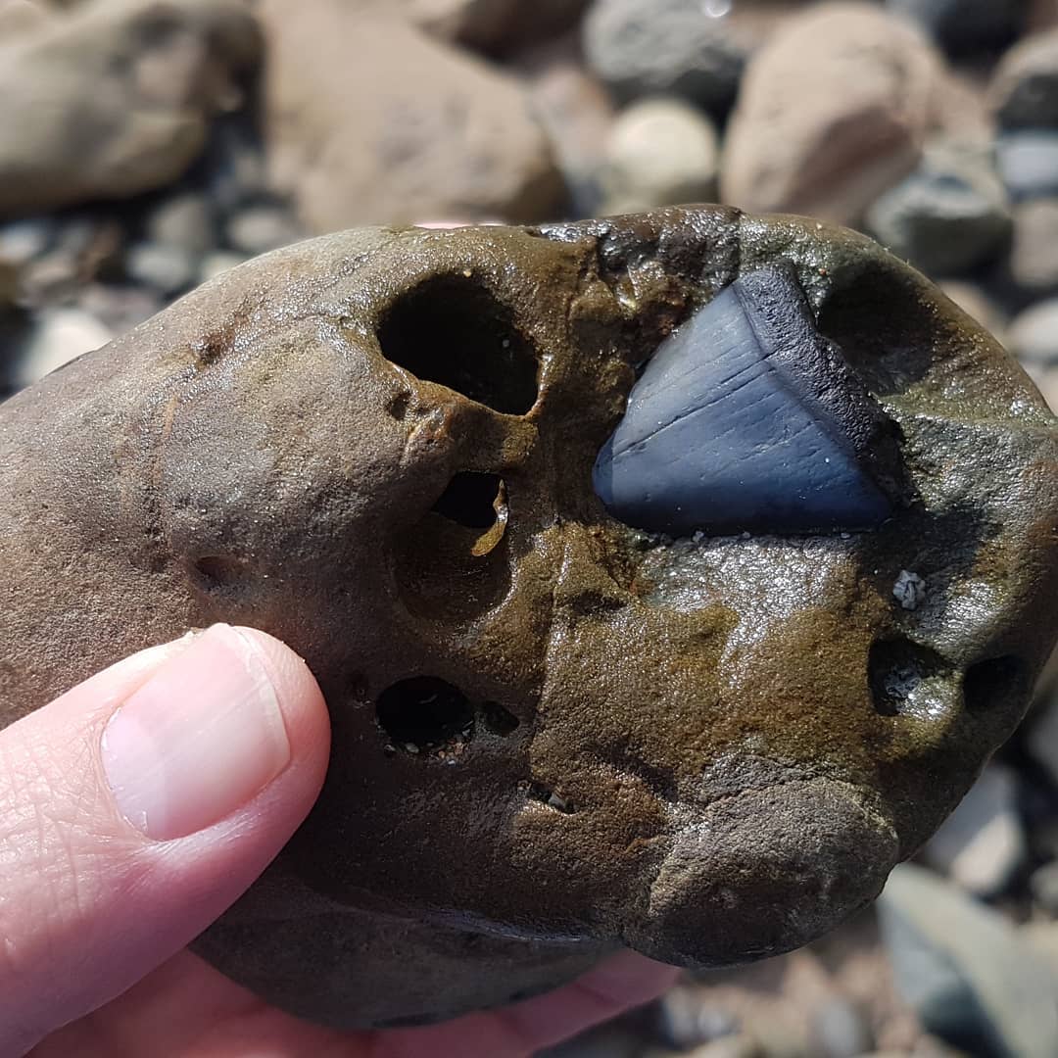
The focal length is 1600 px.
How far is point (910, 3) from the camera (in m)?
0.369
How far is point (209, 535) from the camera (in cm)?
16.6
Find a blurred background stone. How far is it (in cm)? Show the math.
Pixel: (659, 157)
Endpoints: (600, 208), (709, 120)
Span in the image = sqrt((709 - 600)^2 + (208 - 120)^2) = 140 px
Actual span: about 3.1 cm
Depth = focal length * actual span / span in the image = 1600 * 3.1 / 140 = 35.4 cm
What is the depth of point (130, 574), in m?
0.174
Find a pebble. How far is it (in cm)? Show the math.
Pixel: (944, 212)
Endpoints: (878, 239), (1003, 187)
Span in the image = sqrt((1003 - 878)^2 + (239 - 187)^2) = 135 px
Actual span: about 2.7 cm
Depth = focal length * actual span / span in the image = 1600 * 2.7 / 135 = 32.0 cm
